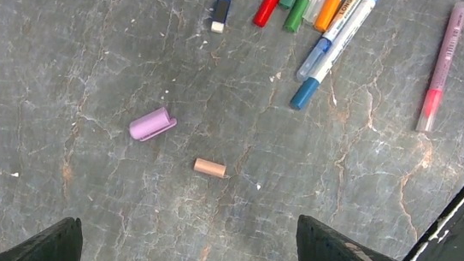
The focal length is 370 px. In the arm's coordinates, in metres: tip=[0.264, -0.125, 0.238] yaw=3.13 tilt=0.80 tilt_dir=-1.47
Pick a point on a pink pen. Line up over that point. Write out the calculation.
Pink pen: at (459, 14)
Where the gripper would land: (216, 176)
Offset right in the picture ≈ 0.220 m
Offset up in the picture ≈ 0.145 m
Picture right, in the arm's axes = (cos(yaw), sin(yaw)) = (cos(3.13), sin(3.13)) = (-1.000, 0.012)
Picture up, in the arm's axes = (-sin(yaw), cos(yaw)) = (-0.012, -1.000)
Move = offset right × picture right + offset up × picture up = 0.220 × (-1.000, 0.012) + 0.145 × (-0.012, -1.000) = (-0.222, -0.142) m
Target = tip + move = (0.264, -0.125) + (-0.222, -0.142) = (0.042, -0.267) m
Length of the move = √((-0.222)² + (-0.142)²) = 0.264 m
Lined up to begin with (within 0.02 m)? 0.264 ≥ 0.02, so no
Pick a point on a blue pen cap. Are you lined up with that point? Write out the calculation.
Blue pen cap: at (308, 87)
Where the gripper would land: (216, 176)
Offset right in the picture ≈ 0.087 m
Offset up in the picture ≈ 0.083 m
Picture right, in the arm's axes = (cos(yaw), sin(yaw)) = (cos(3.13), sin(3.13)) = (-1.000, 0.012)
Picture up, in the arm's axes = (-sin(yaw), cos(yaw)) = (-0.012, -1.000)
Move = offset right × picture right + offset up × picture up = 0.087 × (-1.000, 0.012) + 0.083 × (-0.012, -1.000) = (-0.088, -0.082) m
Target = tip + move = (0.264, -0.125) + (-0.088, -0.082) = (0.176, -0.207) m
Length of the move = √((-0.088)² + (-0.082)²) = 0.120 m
Lined up (within 0.02 m)? 0.120 ≥ 0.02, so no
